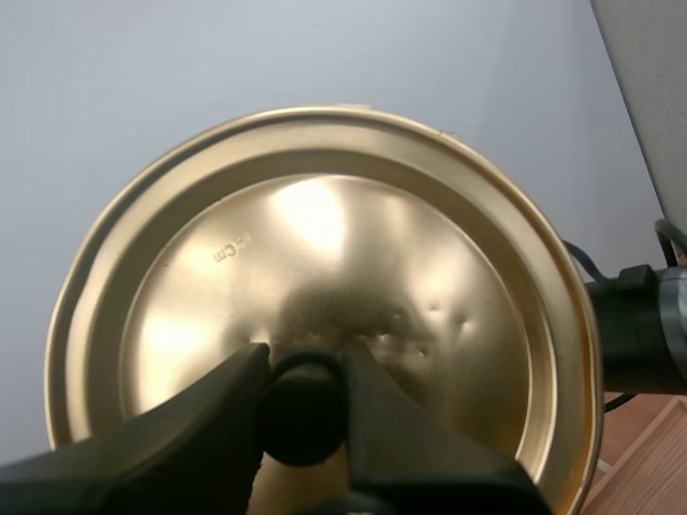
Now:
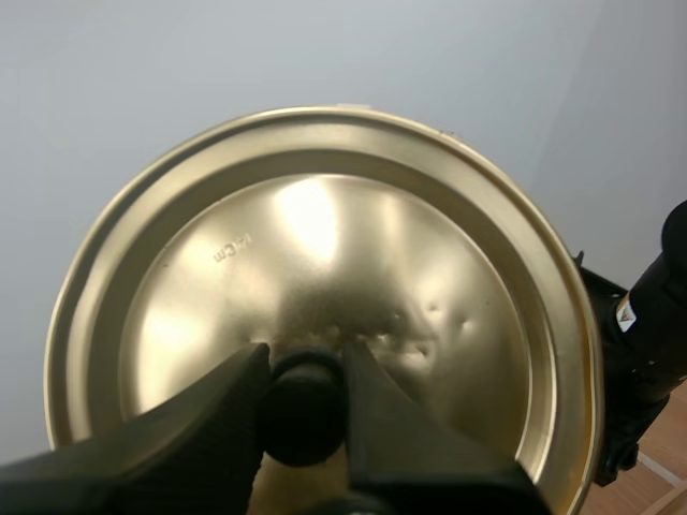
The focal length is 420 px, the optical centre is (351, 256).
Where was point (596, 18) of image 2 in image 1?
[500, 49]
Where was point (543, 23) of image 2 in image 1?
[454, 53]
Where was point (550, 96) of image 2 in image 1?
[466, 119]
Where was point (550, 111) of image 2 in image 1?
[467, 132]
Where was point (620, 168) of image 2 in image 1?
[535, 183]
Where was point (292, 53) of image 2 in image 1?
[215, 85]
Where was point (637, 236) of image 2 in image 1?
hidden
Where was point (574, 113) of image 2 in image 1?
[489, 134]
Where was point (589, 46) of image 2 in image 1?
[497, 74]
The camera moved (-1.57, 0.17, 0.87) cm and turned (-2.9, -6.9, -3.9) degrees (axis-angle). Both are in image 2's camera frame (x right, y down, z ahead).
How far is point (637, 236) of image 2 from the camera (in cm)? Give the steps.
Match in image 1: hidden, so can't triangulate
Estimated depth: about 58.2 cm
